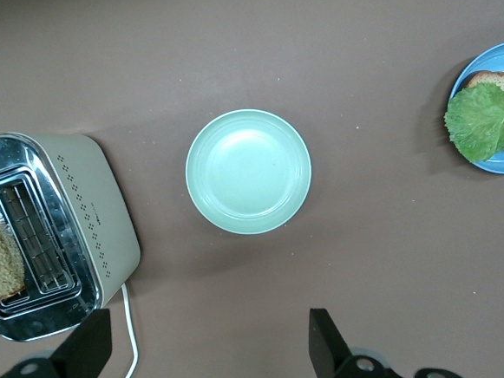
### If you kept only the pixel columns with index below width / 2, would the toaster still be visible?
yes

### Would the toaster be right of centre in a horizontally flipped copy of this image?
yes

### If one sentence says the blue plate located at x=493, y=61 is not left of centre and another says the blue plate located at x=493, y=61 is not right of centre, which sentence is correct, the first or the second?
the first

